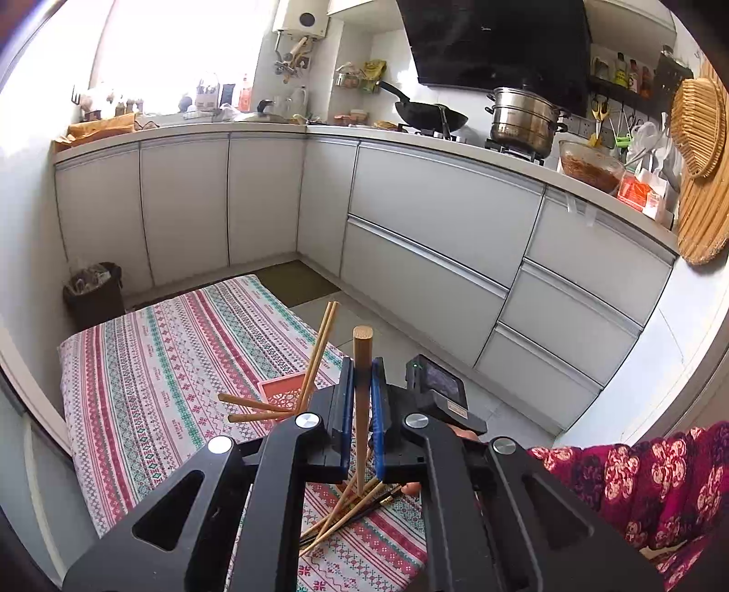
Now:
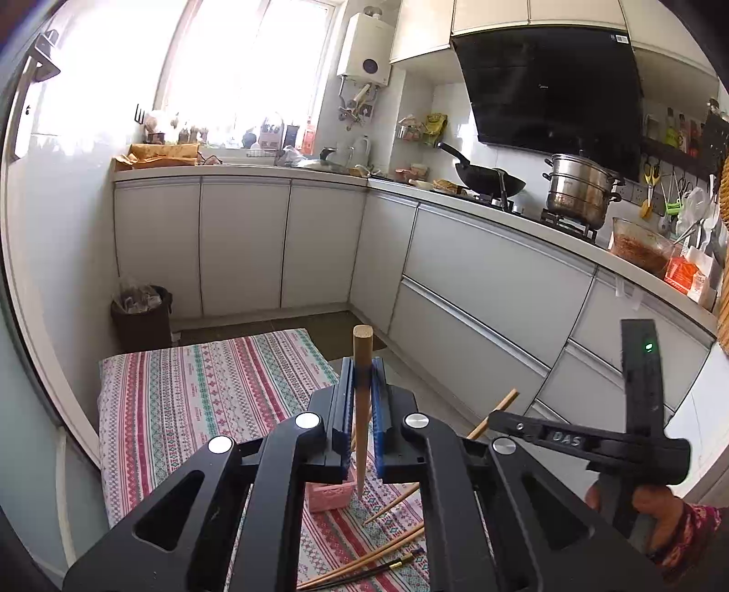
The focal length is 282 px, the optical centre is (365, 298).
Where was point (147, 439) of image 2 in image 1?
[111, 411]
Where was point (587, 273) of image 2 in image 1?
[536, 193]
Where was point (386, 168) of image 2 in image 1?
[324, 115]
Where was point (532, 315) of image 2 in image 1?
[483, 237]
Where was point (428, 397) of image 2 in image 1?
[389, 334]
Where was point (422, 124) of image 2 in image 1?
[360, 71]
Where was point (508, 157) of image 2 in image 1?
[449, 96]
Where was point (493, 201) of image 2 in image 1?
[435, 134]
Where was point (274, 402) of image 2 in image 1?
[231, 347]
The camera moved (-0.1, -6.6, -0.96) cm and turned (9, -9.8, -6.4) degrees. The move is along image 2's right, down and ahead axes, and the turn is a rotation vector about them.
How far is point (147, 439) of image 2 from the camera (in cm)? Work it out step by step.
In image 1: (111, 411)
Lens distortion: too large to triangulate
Depth ≈ 36.9 cm
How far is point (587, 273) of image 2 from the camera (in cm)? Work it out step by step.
In image 1: (536, 193)
Lens distortion: too large to triangulate
Depth ≈ 57.0 cm
